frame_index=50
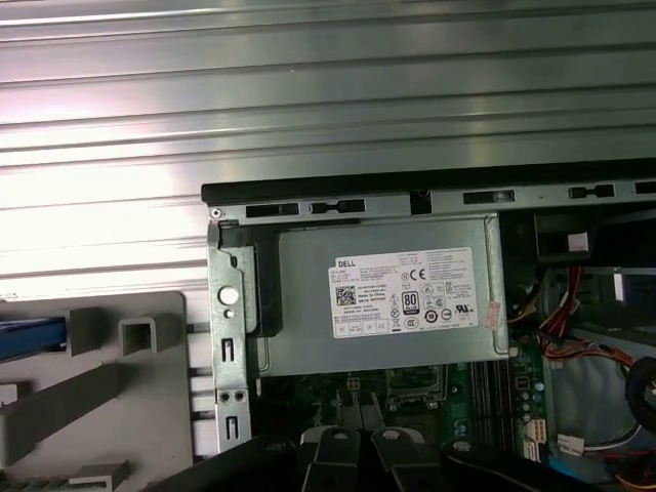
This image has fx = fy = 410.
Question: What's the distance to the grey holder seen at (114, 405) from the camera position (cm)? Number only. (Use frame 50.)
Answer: 36.1

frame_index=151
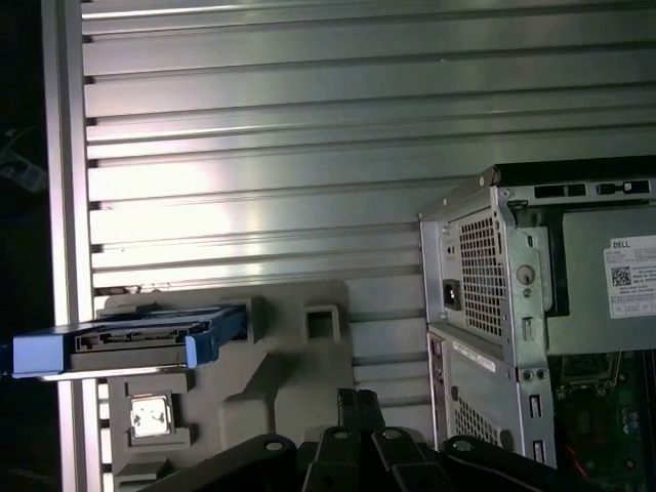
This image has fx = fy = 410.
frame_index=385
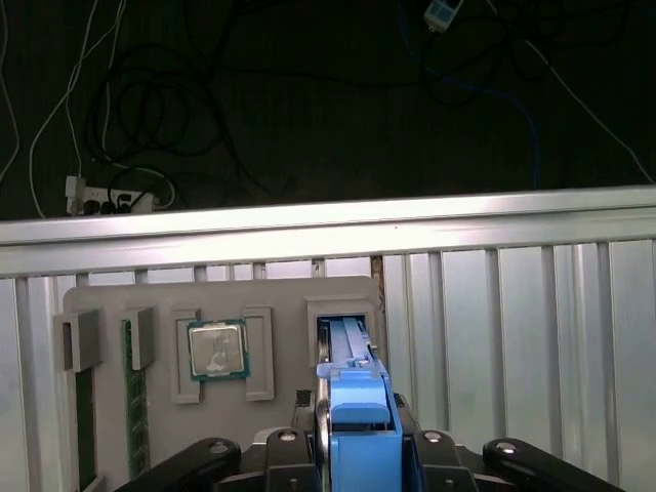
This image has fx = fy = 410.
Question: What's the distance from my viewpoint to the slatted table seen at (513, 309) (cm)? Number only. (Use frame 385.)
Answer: 28.2

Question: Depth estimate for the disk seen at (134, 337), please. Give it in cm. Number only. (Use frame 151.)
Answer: 21.5

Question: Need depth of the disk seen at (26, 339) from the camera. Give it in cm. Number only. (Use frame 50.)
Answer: 28.5

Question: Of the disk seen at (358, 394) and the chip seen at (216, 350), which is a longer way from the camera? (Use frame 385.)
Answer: chip

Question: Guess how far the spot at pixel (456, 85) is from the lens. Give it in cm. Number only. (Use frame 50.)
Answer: 38.4

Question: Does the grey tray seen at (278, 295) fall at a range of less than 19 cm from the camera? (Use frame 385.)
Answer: No.

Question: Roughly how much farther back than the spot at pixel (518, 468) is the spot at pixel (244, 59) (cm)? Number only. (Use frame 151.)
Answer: 28.4

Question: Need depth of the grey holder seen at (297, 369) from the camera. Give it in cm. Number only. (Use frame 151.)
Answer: 36.3

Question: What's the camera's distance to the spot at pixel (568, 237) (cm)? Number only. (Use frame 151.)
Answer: 21.5

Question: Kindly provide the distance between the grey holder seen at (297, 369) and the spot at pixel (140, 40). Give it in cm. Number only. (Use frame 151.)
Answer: 34.1

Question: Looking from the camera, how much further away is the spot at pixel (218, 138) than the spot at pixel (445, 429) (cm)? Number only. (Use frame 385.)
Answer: 81.7

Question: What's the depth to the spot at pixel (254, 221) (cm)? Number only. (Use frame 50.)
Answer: 20.7

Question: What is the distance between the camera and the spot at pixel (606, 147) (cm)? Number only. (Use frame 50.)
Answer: 38.5

